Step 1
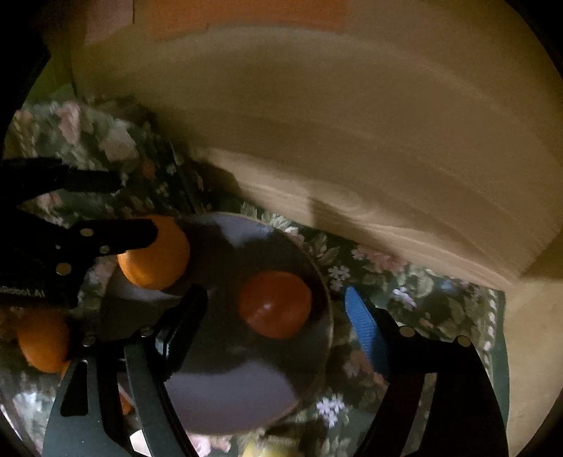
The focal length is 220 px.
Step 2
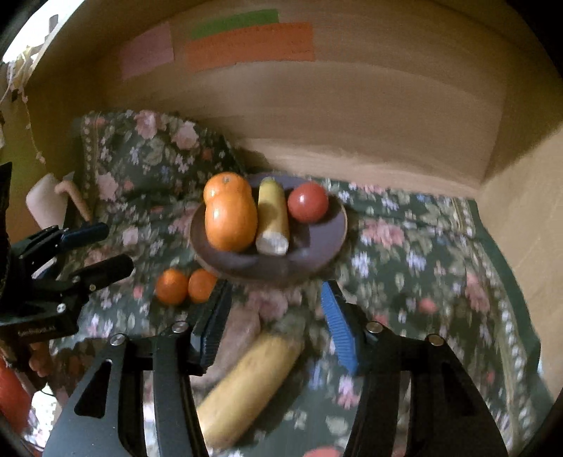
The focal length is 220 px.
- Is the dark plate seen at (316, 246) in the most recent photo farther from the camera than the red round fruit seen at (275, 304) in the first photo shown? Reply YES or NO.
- YES
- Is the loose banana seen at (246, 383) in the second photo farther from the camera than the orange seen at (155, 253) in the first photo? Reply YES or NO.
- NO
